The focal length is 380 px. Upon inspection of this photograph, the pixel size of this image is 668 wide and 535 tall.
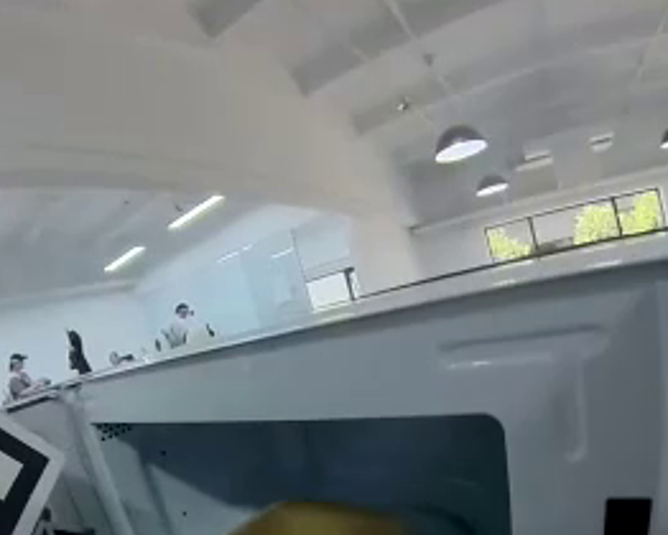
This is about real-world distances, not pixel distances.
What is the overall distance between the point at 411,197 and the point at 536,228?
1.877 metres

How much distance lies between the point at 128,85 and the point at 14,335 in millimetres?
3797

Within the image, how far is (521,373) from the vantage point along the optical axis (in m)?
0.092

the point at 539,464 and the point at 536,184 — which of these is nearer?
the point at 539,464

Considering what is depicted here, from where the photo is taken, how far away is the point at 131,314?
5.114 meters

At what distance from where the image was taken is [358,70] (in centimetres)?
431.2

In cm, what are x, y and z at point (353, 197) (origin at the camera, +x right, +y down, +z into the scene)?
(23.8, -86.2, 488.9)

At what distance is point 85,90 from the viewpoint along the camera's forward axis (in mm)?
2217

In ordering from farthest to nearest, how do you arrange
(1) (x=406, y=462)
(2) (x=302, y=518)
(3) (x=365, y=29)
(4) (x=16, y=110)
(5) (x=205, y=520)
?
(3) (x=365, y=29)
(4) (x=16, y=110)
(1) (x=406, y=462)
(5) (x=205, y=520)
(2) (x=302, y=518)

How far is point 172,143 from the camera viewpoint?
2.761 meters

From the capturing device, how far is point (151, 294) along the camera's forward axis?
17.399ft

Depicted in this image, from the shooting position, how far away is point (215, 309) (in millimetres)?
5329

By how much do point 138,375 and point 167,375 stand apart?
0.030 metres

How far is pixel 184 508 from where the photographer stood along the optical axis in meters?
0.296

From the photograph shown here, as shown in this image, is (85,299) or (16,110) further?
(85,299)

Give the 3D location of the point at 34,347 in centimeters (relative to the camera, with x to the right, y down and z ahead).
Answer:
(-400.9, 87.5, 418.3)

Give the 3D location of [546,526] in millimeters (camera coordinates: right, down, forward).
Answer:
(63, 67, 86)

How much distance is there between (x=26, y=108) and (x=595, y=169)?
6.259 meters

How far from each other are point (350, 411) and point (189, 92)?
3482mm

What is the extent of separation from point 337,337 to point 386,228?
224.41 inches

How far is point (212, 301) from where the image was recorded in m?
5.319

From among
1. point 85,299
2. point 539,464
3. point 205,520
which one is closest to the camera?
point 539,464

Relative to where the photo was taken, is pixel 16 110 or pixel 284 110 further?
pixel 284 110
